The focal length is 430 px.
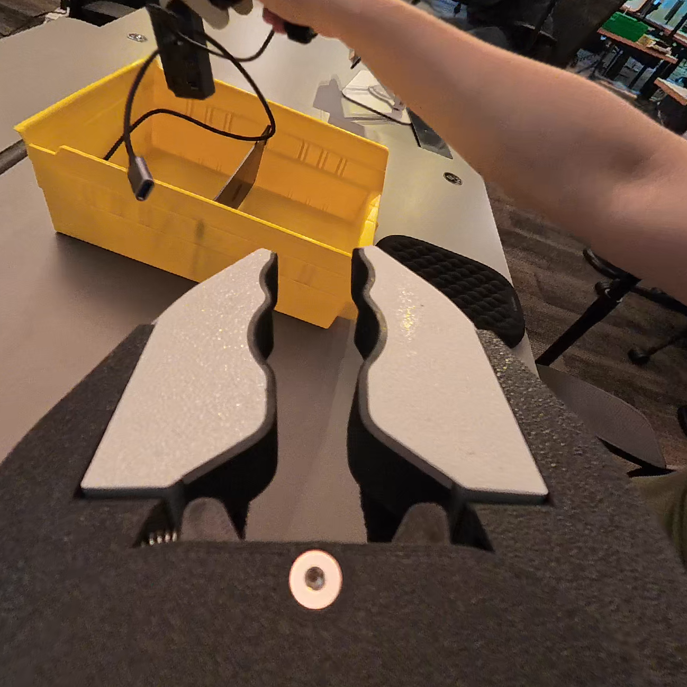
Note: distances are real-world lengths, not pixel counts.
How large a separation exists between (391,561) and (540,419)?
39 millimetres

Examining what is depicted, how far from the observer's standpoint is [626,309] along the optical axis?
6.724 feet

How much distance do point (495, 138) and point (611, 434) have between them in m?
0.494

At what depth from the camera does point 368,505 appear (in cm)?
32.1

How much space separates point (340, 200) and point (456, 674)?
0.500m

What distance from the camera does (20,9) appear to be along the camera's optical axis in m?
1.882

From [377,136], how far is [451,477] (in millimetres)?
769

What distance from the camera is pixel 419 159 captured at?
70.3 cm

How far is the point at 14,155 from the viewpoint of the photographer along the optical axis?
394 millimetres

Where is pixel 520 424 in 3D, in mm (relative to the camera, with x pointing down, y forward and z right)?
(13, 78, 30)

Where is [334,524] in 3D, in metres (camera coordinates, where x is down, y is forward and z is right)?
(0.117, 0.308, -0.008)

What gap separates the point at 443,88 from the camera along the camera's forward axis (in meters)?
0.283

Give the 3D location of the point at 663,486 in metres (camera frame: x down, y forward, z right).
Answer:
(0.136, 0.474, 0.318)

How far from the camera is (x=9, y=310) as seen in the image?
0.306 metres

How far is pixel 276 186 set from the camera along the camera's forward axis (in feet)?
1.633

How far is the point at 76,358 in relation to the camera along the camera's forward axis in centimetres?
30.5
